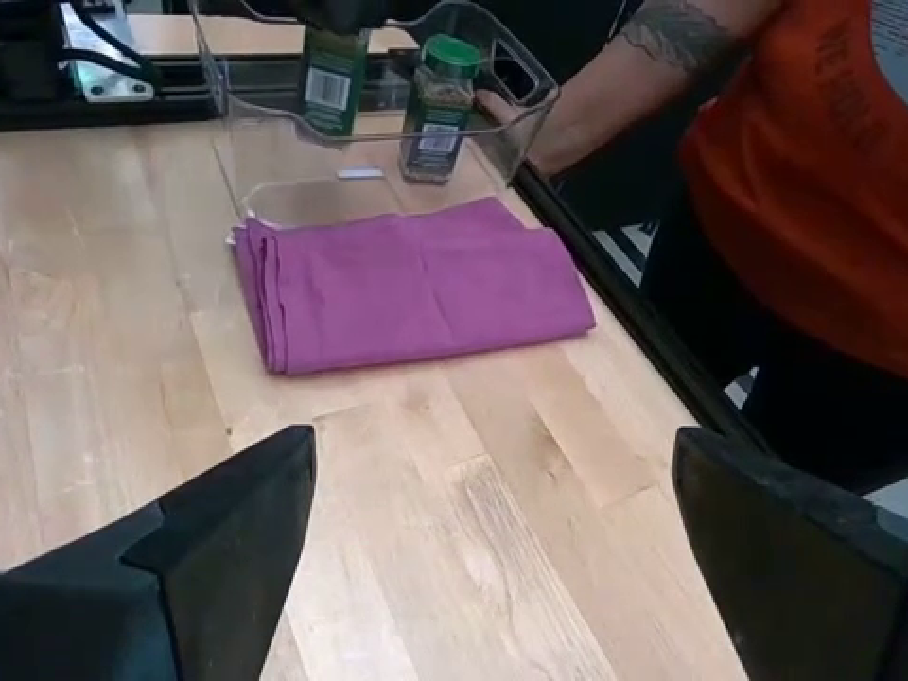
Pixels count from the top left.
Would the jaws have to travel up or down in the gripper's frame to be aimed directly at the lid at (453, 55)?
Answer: Move up.
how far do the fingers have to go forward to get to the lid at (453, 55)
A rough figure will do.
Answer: 0.41 metres in the pointing direction.
